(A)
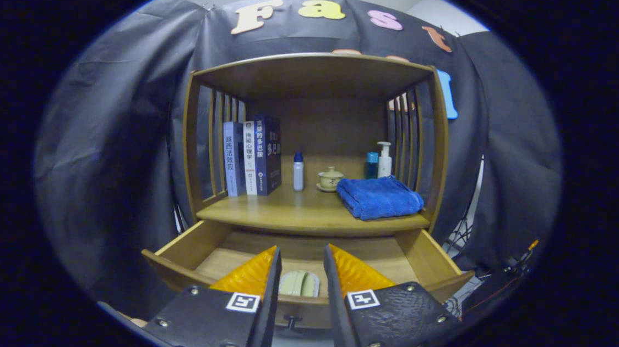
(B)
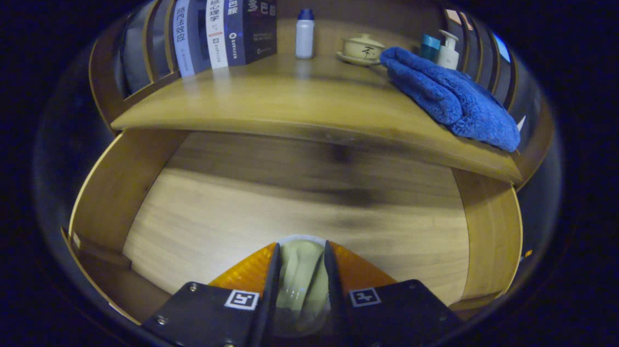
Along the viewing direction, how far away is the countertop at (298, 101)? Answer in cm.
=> Approx. 14.0 cm
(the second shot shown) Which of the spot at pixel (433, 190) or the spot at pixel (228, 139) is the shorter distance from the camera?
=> The spot at pixel (433, 190)
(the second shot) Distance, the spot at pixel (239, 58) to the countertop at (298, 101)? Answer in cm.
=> Approx. 19.7 cm
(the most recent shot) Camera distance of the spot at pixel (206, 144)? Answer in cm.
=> Approx. 27.3 cm
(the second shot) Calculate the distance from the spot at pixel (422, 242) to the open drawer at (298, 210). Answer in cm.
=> Approx. 16.5 cm
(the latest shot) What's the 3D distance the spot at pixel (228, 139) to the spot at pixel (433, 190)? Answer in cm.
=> Approx. 35.1 cm
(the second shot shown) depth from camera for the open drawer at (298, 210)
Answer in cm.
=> Approx. 20.6 cm
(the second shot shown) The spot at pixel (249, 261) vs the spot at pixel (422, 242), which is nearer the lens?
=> The spot at pixel (249, 261)
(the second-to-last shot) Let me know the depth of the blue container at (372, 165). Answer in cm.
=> Approx. 57.8 cm
